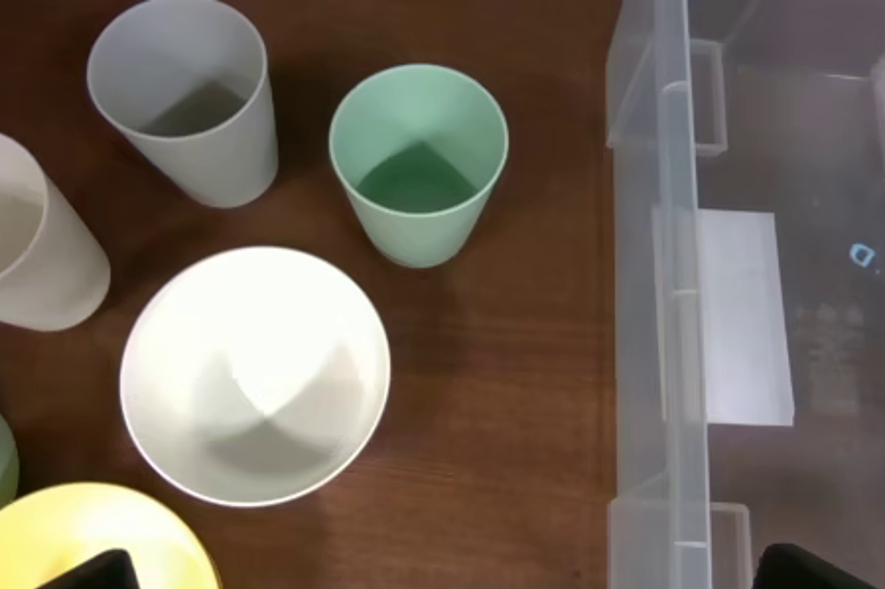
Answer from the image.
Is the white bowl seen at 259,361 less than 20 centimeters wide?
yes
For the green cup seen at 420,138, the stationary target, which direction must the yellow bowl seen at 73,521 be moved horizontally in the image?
right
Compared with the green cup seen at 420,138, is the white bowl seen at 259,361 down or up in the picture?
down
